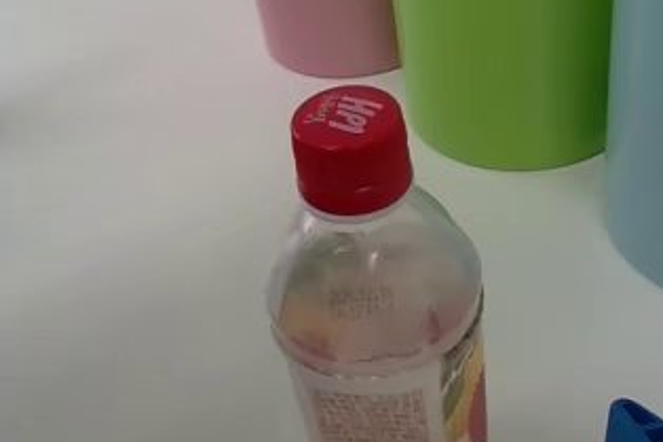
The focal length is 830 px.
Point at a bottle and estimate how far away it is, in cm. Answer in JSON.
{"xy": [376, 311], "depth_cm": 22.9}
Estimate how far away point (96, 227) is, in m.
0.530
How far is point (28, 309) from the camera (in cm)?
48.2
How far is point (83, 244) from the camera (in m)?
0.519
